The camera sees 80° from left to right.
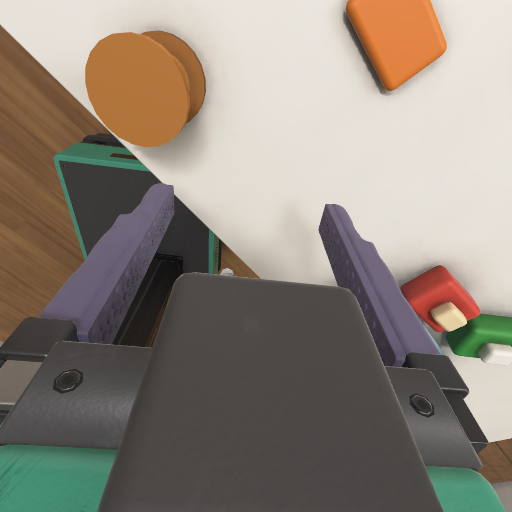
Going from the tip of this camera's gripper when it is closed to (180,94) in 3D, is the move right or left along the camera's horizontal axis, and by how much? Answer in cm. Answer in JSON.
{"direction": "left", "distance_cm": 3.7}

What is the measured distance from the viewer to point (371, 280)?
0.110m

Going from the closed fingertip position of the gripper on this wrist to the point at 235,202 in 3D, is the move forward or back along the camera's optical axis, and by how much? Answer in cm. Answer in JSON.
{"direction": "forward", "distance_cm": 9.1}

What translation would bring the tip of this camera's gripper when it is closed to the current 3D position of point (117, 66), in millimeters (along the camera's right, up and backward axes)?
(-69, 73, 8)

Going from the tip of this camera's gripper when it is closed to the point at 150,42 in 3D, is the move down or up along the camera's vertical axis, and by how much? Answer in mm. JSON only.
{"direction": "up", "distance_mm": 80}

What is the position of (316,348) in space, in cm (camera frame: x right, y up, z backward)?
(0.8, -1.2, -4.1)

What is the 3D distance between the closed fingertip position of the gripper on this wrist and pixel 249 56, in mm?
105

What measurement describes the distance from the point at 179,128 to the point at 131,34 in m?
0.047

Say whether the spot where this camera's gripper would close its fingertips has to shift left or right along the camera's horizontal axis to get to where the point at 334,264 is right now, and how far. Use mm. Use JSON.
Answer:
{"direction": "right", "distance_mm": 40}

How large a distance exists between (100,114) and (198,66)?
0.069 m

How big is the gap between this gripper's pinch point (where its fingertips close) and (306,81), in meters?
0.102

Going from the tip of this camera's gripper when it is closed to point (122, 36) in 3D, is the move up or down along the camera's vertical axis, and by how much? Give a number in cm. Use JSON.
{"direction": "up", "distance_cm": 8.3}

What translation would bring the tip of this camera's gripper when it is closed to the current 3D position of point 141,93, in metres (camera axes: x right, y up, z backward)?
(-0.059, 0.062, 0.001)

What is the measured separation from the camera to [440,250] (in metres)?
0.273

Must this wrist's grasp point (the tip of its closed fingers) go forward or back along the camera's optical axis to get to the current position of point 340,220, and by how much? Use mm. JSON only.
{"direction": "back", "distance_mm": 18}

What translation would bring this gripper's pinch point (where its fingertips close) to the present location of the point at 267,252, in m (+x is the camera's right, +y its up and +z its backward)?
(0.015, -0.023, -0.121)

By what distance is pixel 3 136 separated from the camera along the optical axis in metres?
0.956

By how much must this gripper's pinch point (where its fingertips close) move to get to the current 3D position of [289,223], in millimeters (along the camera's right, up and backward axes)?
(33, 2, -100)

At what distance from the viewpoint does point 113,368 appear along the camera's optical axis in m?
0.058

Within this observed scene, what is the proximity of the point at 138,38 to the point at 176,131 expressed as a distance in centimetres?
4.6
